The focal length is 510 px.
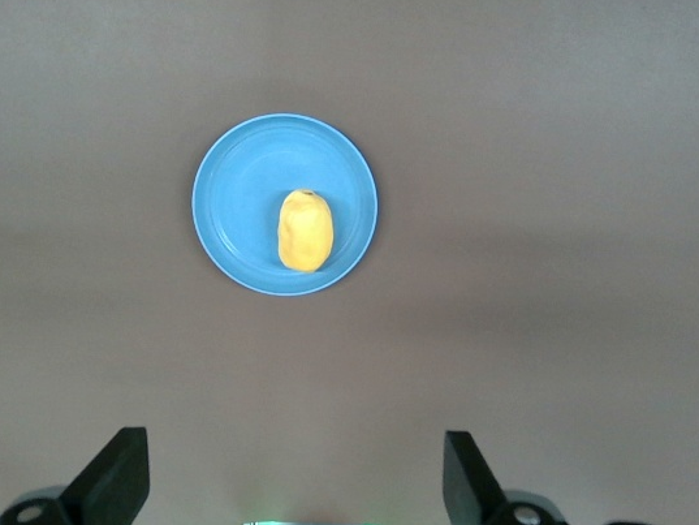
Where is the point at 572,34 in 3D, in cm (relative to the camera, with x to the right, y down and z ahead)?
(23.2, -23.7, 52.6)

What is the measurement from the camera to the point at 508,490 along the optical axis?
0.689m

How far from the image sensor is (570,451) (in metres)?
0.675

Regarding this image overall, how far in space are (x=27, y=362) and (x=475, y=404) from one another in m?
0.560

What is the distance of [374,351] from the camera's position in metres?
0.619

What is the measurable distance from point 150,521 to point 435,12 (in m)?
0.728

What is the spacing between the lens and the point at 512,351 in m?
0.628

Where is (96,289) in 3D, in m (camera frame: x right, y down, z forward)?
(-0.296, 0.032, 0.580)

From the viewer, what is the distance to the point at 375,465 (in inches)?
26.33

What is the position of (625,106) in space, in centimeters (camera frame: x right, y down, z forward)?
(29.9, -17.0, 55.0)

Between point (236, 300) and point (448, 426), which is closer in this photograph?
point (236, 300)

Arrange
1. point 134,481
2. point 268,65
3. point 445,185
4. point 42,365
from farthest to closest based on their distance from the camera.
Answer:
point 42,365
point 445,185
point 268,65
point 134,481

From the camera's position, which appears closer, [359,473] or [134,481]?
[134,481]

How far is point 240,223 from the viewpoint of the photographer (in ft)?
1.846

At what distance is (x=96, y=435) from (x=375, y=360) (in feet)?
1.220

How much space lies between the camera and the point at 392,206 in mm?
569

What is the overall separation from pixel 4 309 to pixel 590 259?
69.5cm

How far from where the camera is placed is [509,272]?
23.55 inches

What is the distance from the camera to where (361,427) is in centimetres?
65.1

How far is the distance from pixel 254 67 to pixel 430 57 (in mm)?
183

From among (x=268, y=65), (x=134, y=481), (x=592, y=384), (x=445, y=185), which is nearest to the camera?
(x=134, y=481)

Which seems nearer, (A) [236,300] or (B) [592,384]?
(A) [236,300]

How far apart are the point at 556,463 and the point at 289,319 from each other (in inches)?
16.10
